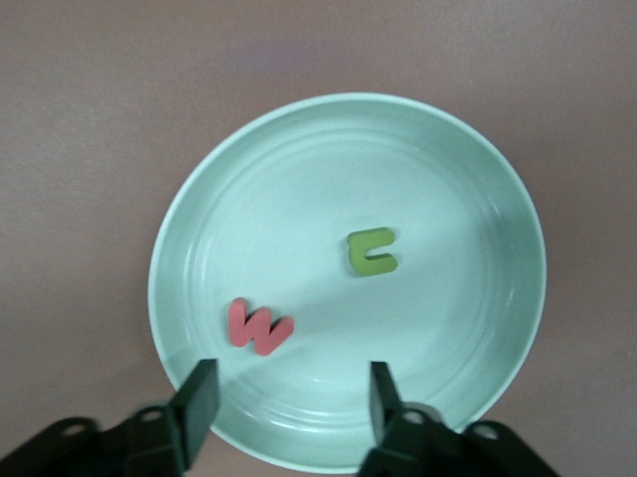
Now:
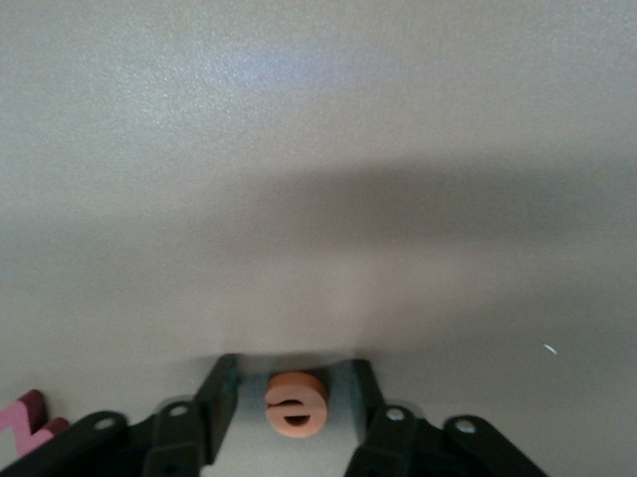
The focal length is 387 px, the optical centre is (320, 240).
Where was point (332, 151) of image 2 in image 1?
out of view
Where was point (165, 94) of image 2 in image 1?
out of view
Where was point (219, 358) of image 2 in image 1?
on the gripper
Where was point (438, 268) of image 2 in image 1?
out of view
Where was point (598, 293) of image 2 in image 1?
[41, 405]
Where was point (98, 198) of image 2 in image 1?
out of view
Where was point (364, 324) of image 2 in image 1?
out of view
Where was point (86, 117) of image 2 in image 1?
out of view
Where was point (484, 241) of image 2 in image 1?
out of view
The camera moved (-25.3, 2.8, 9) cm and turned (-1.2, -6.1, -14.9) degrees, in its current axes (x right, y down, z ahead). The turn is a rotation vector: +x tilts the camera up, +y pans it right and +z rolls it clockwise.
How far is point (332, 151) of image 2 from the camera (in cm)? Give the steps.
In image 1: out of view, so can't triangulate
Depth: about 13.4 cm
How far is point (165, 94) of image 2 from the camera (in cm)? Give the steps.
In image 1: out of view, so can't triangulate
Depth: about 13.2 cm
